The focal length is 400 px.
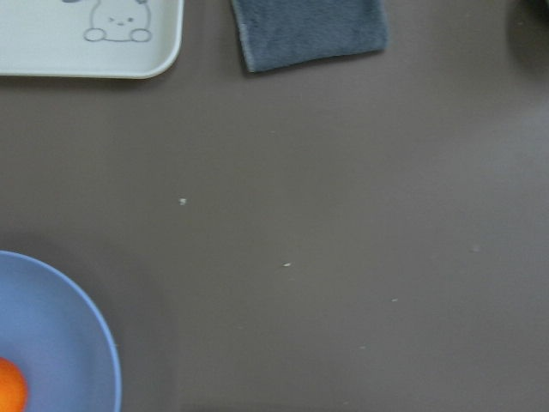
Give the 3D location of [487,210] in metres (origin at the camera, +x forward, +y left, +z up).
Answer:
(0.333, -0.178, -0.005)

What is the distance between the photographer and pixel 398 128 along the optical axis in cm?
34.0

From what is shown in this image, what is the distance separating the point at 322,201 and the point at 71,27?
272mm

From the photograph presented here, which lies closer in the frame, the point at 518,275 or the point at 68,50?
the point at 518,275

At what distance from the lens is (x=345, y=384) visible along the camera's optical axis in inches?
12.98

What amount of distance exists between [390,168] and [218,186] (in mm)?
149

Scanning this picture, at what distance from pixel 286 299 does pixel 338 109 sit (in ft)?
0.552

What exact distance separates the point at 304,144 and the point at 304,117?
0.024m

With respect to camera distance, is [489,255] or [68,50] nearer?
[489,255]

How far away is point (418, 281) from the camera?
13.07 inches

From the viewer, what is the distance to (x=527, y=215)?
0.332 metres

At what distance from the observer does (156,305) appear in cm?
34.0

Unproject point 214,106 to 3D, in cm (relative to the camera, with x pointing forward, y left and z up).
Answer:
(34.7, 5.3, 8.6)

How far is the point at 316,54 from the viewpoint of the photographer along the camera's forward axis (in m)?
0.335

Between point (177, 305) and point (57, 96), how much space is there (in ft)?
0.703

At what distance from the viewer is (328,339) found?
332 millimetres

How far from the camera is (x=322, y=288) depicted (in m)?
0.335

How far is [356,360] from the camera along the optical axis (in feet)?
1.084

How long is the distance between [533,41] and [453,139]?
10.9cm

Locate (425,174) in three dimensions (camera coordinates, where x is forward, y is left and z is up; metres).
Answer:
(0.337, -0.127, 0.026)
